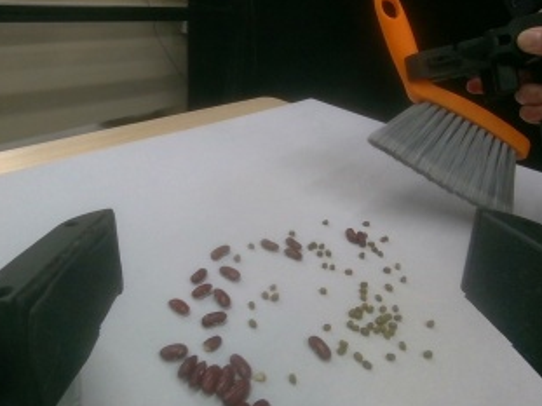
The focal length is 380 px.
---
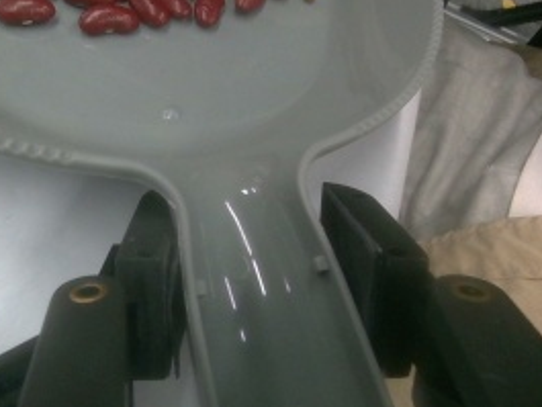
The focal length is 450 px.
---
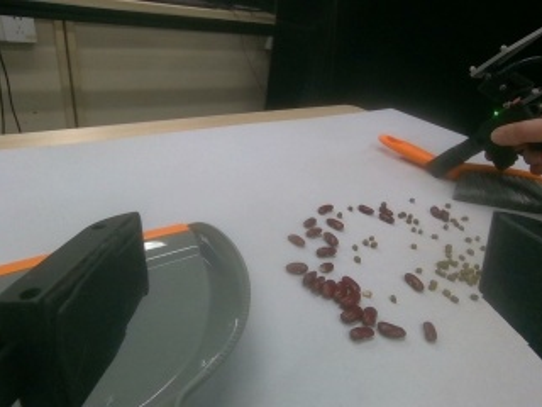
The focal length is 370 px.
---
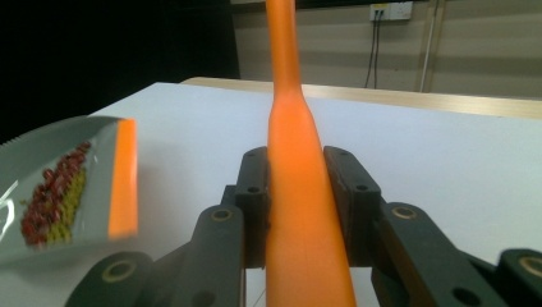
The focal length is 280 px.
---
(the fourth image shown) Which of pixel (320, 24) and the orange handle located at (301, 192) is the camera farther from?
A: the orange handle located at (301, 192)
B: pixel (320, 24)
B
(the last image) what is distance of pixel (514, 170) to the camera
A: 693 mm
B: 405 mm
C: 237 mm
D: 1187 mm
C
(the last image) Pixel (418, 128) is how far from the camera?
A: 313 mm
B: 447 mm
A
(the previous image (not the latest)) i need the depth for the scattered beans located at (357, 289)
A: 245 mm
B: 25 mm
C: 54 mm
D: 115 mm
A
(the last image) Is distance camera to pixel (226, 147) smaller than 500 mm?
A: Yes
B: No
A
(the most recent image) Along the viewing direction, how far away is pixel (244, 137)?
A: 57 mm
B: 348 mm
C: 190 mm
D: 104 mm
B
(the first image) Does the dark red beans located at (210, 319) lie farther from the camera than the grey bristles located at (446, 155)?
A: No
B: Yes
A
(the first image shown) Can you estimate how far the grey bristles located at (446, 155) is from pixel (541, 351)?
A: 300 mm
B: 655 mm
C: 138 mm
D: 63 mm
A
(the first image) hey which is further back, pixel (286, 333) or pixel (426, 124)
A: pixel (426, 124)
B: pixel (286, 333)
A
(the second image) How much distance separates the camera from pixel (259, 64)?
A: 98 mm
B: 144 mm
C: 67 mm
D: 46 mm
B
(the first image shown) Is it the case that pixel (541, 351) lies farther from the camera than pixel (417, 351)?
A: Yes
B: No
B
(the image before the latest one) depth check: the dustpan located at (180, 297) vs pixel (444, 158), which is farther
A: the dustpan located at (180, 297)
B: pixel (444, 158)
B
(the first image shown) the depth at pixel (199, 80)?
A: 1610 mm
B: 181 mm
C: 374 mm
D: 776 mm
A
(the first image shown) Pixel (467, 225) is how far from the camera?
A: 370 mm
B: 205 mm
A
